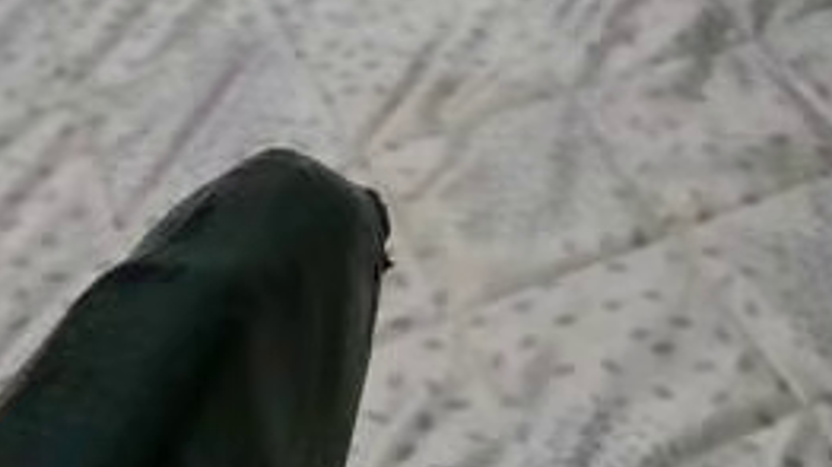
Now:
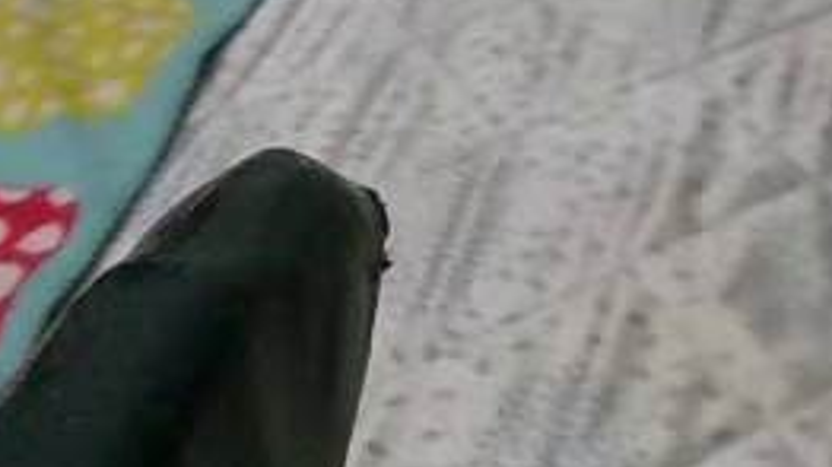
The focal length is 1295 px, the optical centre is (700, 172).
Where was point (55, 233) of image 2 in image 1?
out of view
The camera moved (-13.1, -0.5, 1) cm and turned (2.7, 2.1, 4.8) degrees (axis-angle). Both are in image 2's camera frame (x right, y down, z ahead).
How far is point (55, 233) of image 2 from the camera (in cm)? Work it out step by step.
Match in image 1: out of view, so can't triangulate
Estimated depth ≈ 53.2 cm
